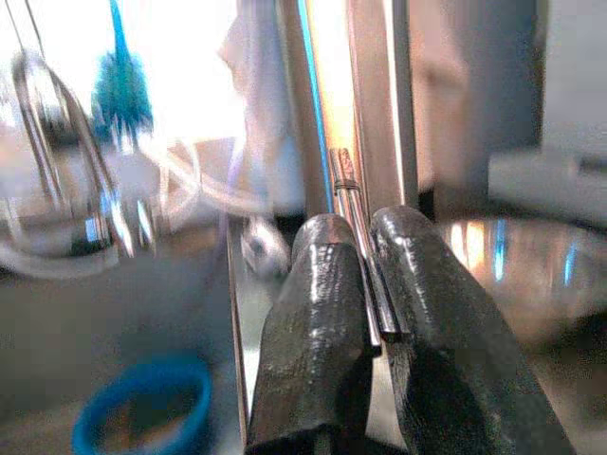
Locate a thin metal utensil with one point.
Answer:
[353,213]

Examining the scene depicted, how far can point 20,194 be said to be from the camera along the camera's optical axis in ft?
1.601

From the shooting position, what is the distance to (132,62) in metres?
0.357

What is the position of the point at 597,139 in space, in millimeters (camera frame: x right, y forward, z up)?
(315, 399, 85)

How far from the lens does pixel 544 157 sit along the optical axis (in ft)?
1.507

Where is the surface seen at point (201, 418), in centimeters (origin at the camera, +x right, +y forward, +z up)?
(-12.1, 45.1, -24.0)

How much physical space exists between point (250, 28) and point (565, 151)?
1.247 feet

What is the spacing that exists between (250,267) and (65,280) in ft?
0.883

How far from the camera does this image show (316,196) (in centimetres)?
35.3

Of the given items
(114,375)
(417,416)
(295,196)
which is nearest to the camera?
(417,416)

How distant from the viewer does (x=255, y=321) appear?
0.921ft

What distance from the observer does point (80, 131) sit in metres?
0.337

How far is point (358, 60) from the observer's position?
12.32 inches

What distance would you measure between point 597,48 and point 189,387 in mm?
616

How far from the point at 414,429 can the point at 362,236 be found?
0.042 meters

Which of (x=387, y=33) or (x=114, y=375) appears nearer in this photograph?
(x=387, y=33)

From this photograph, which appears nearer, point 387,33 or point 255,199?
point 387,33

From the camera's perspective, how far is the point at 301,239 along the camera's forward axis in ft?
0.270
